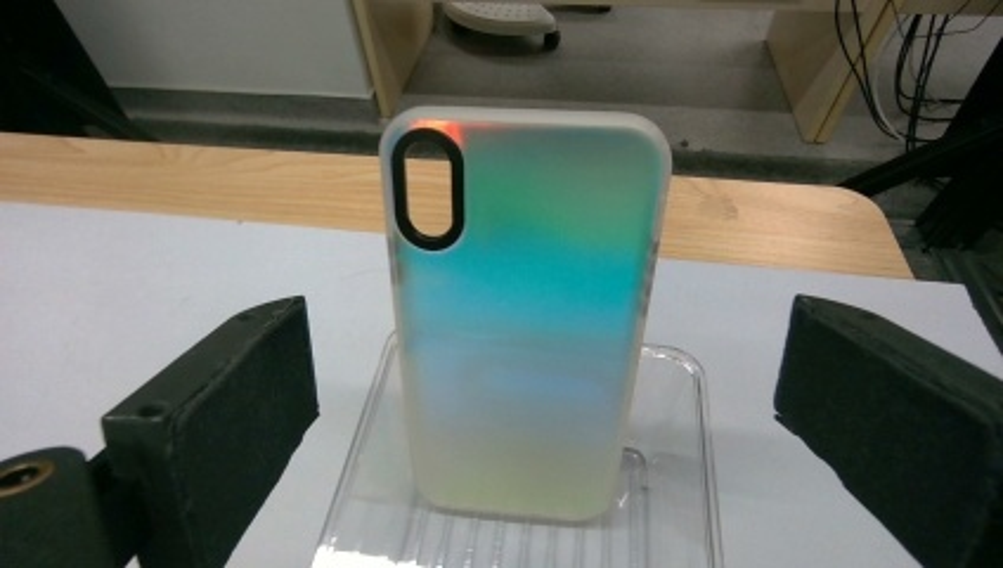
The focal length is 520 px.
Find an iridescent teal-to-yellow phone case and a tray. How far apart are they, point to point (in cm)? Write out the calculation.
Iridescent teal-to-yellow phone case: pixel (521, 289), depth ≈ 14.5 cm
Tray: pixel (656, 528), depth ≈ 19.2 cm
Difference across the image ≈ 10.5 cm
Depth difference = 19.2 - 14.5 = 4.7 cm
Total distance = sqrt(difference across the image^2 + depth difference^2) = sqrt(10.5^2 + 4.7^2) = 11.5 cm
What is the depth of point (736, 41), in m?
1.685
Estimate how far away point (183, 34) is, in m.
1.348
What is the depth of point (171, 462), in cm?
5.2
